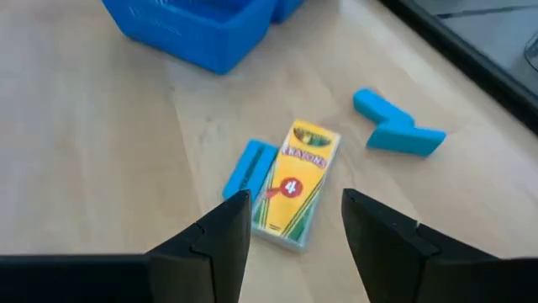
Tell me whether the blue eraser at pixel column 258, row 156 is left or right of the end effector.
a) left
b) right
Answer: a
How much reach is still needed along the approach axis to get level with the yellow crayon box at pixel column 287, row 201?
a) 2.0 inches
b) 1.4 inches
Answer: a
Where along the depth axis is the blue eraser at pixel column 258, row 156, counting from the camera?
a) 4.4 inches
b) 13.0 inches
c) 7.6 inches
d) 22.4 inches
Answer: c
how much sideways and how much vertical for the gripper to target the yellow crayon box at pixel column 287, row 201
a) 0.0 inches left, 1.3 inches up
b) 0.0 inches left, 1.3 inches down
Answer: b
